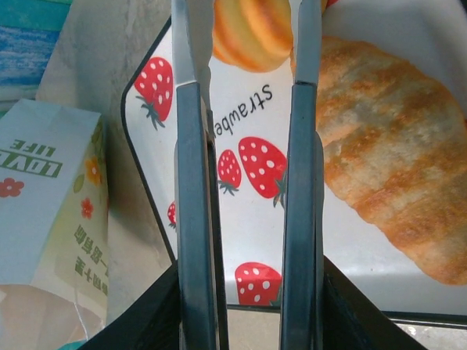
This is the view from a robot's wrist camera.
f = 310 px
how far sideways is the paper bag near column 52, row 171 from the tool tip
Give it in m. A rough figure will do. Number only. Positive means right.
-0.25
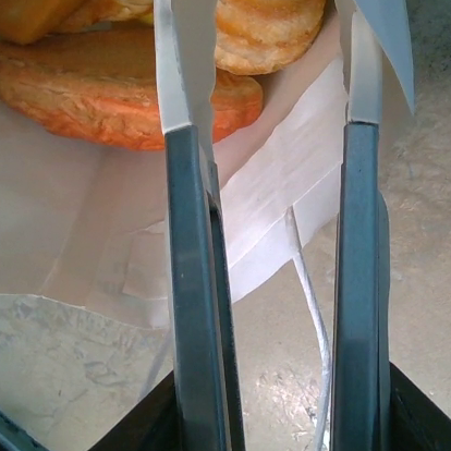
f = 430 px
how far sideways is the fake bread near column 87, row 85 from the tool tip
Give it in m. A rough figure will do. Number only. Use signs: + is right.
-0.08
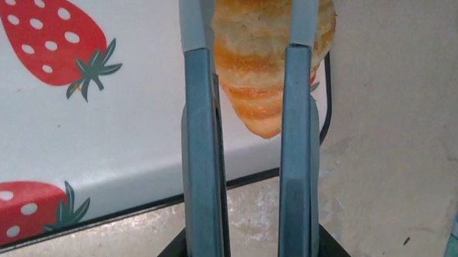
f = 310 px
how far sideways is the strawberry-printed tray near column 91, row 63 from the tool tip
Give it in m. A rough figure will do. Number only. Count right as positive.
-0.09
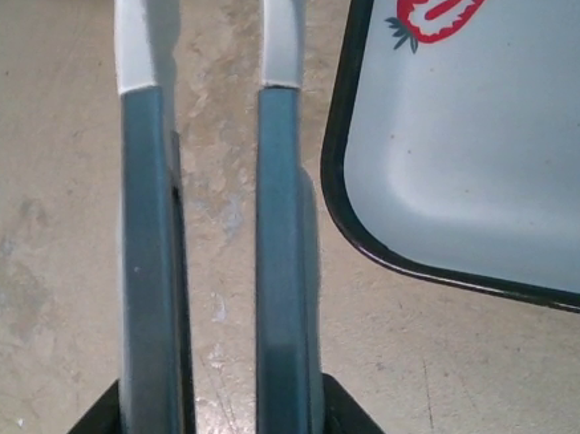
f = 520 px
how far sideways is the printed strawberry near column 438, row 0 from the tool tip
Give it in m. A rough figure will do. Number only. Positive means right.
0.08
